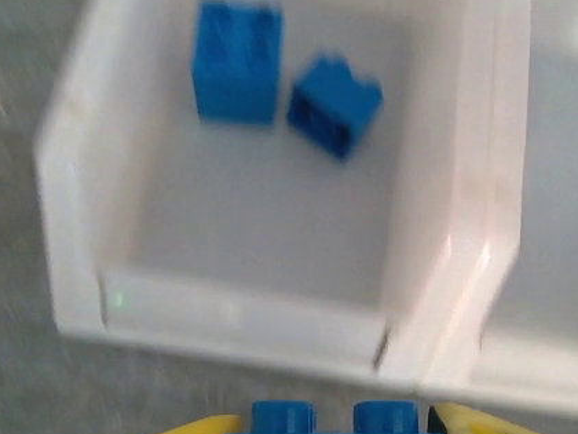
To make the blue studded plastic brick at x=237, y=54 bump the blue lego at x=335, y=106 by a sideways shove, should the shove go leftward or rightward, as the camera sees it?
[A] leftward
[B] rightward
B
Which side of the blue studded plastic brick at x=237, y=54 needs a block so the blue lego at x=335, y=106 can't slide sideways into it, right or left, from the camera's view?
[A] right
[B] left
A
